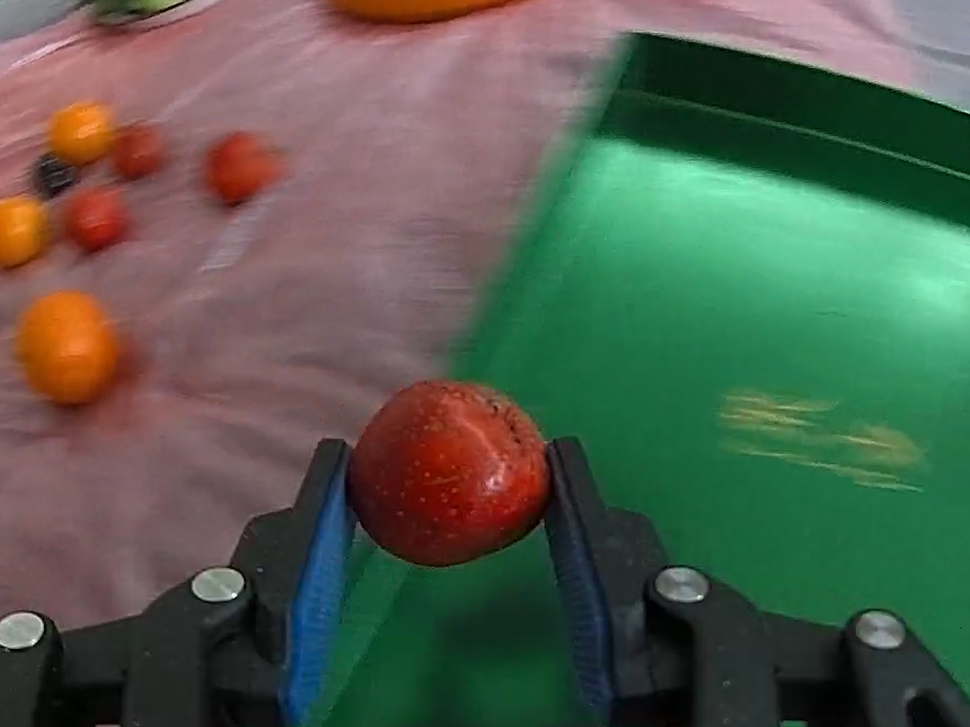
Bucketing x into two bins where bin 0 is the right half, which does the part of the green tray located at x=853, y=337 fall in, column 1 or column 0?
column 0
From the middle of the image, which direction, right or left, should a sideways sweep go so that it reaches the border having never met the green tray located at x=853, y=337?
left
